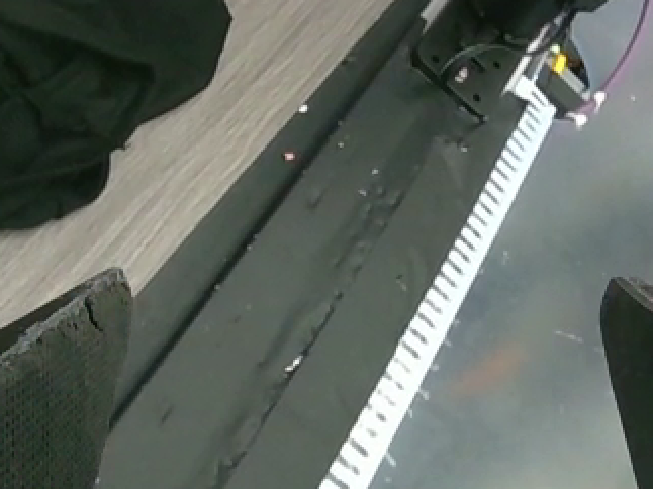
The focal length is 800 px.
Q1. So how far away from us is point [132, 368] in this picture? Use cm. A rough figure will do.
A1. Point [132, 368] sits about 39 centimeters away.

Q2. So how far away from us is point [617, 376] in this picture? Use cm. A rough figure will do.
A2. Point [617, 376] sits about 14 centimeters away.

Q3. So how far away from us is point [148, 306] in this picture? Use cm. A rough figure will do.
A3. Point [148, 306] sits about 41 centimeters away.

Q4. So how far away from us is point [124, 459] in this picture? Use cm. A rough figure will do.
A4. Point [124, 459] sits about 38 centimeters away.

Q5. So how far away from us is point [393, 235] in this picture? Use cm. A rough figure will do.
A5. Point [393, 235] sits about 49 centimeters away.

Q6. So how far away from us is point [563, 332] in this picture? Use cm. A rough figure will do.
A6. Point [563, 332] sits about 53 centimeters away.

